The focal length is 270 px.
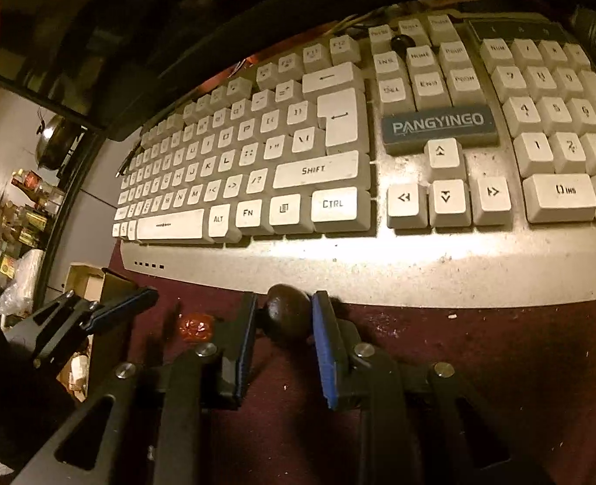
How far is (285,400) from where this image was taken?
11.6cm

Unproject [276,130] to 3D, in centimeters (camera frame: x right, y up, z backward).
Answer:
(-1.2, 6.3, -14.2)

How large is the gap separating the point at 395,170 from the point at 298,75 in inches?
3.39

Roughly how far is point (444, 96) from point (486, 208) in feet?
0.178

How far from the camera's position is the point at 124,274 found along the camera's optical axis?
0.254 meters

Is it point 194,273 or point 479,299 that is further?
point 194,273

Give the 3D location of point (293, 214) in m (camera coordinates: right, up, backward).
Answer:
(-0.002, 0.013, -0.124)

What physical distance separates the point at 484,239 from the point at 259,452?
14.9 cm

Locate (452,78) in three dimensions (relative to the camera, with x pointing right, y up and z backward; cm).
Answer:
(7.2, 7.3, -9.0)

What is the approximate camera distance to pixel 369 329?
110 millimetres

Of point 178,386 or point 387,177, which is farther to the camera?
point 387,177

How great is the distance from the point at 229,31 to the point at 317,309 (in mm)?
195

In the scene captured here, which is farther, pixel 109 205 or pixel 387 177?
pixel 109 205

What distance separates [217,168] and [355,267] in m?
0.110

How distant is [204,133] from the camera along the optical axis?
0.178 m

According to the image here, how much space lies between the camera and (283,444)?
10.6 centimetres

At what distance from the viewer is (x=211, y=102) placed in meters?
0.180

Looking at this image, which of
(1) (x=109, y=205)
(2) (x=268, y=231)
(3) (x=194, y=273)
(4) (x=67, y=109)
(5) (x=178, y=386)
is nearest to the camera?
(5) (x=178, y=386)

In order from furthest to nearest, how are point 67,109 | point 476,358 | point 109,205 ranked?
point 109,205 → point 67,109 → point 476,358

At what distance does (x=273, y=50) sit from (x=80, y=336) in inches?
10.01

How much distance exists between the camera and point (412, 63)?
10.0 centimetres

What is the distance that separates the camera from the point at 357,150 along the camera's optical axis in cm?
11.3

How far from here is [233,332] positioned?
0.291ft
